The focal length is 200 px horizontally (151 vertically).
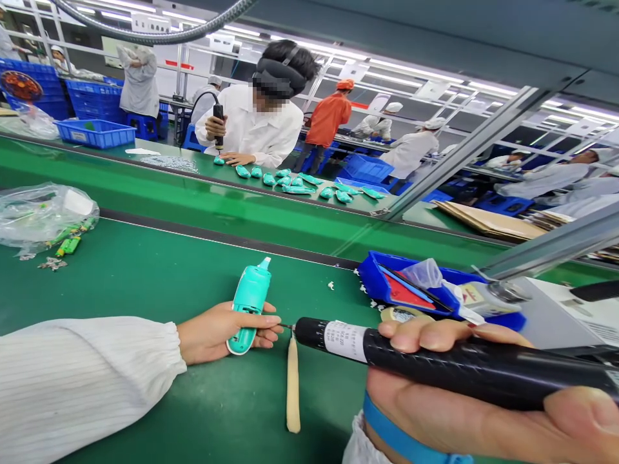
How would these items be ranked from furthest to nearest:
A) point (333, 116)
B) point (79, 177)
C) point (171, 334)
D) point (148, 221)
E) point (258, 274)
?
point (333, 116), point (79, 177), point (148, 221), point (258, 274), point (171, 334)

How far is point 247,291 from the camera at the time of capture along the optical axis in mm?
255

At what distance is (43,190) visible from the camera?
8.29 inches

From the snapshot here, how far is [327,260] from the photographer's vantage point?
470 mm

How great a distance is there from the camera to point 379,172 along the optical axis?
10.759ft

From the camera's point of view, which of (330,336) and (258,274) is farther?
(258,274)

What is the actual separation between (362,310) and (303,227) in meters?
0.59

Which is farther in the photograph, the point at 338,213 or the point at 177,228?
the point at 338,213

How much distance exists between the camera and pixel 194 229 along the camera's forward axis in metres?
0.36

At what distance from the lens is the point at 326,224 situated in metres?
0.90

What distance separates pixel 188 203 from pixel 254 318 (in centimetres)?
79.6

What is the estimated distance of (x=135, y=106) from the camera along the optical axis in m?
1.80

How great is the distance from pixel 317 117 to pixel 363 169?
111.6 centimetres

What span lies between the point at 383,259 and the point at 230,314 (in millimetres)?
343

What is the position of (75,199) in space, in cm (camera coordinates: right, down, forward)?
(-35.1, -6.9, 20.9)

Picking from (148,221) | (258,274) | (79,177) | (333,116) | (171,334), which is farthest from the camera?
(333,116)

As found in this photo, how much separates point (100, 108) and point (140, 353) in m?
3.19

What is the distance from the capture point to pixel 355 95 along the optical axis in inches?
117.36

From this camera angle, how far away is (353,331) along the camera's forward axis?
0.655 feet

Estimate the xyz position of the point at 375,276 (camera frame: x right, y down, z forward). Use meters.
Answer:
(0.103, 0.103, 0.423)

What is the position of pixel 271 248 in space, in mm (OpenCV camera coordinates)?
(-77, 44, 423)

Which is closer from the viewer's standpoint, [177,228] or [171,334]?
[171,334]

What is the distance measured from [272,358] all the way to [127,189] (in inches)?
31.45
